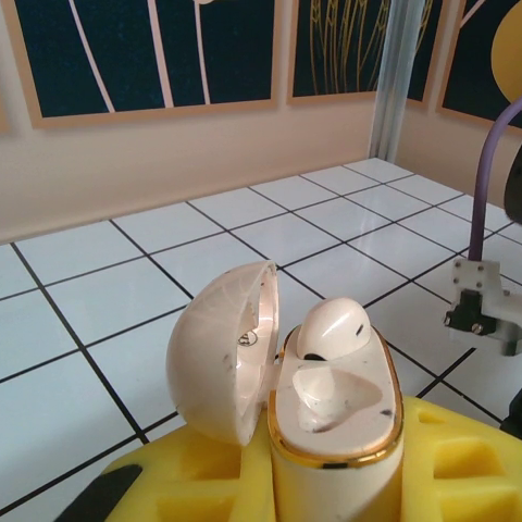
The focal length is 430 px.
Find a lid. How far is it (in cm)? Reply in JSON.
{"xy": [222, 347], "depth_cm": 6.2}
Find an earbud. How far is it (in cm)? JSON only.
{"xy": [335, 328], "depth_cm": 8.7}
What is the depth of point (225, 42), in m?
0.561
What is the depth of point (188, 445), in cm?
6.9
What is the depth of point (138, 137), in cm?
53.5
